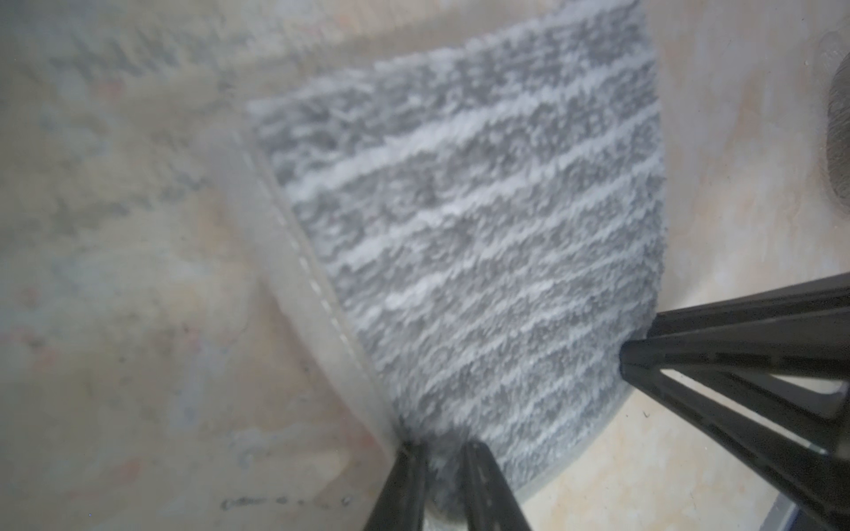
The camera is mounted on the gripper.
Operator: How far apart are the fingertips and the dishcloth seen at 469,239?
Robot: about 0.064 m
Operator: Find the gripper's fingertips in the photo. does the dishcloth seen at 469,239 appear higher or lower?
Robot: higher
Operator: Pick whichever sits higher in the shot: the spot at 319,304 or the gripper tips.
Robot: the spot at 319,304
